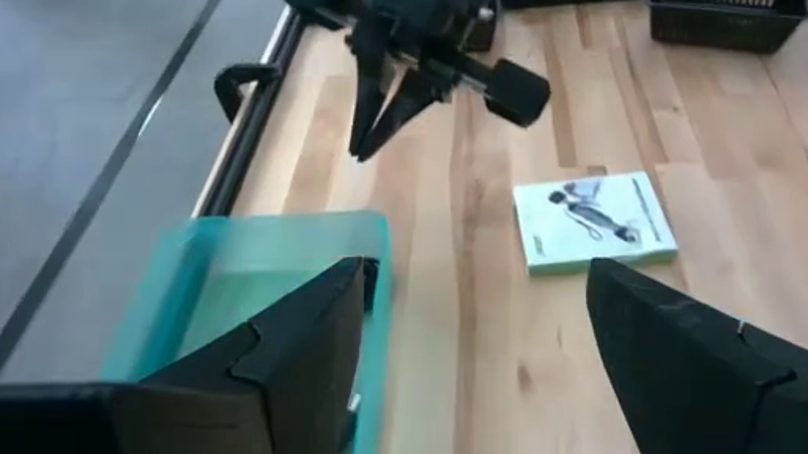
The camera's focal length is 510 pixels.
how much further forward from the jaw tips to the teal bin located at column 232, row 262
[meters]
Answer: 0.296
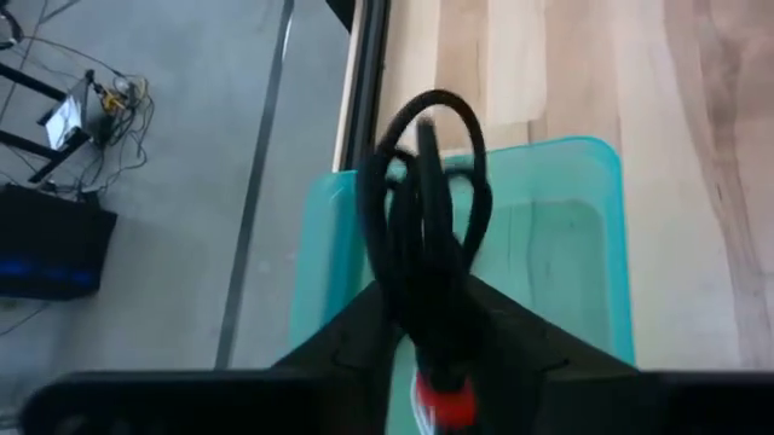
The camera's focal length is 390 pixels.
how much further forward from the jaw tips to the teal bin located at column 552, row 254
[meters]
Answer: 0.119
